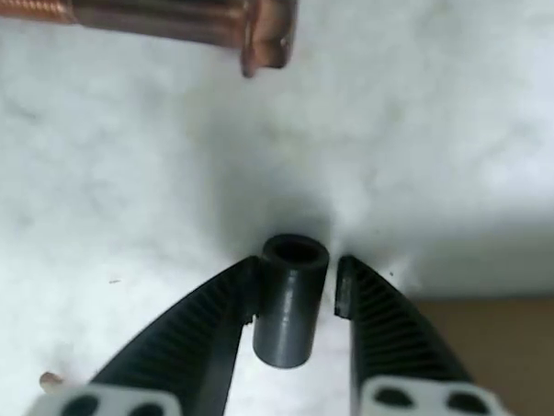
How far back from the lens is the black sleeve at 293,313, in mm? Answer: ~115 millimetres.
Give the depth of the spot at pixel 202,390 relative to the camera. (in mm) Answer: ~84 millimetres.
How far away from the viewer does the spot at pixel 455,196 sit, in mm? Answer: ~111 millimetres.
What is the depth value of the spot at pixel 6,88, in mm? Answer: ~103 millimetres.
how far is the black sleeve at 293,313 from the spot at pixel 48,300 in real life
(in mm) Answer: ~79 millimetres.
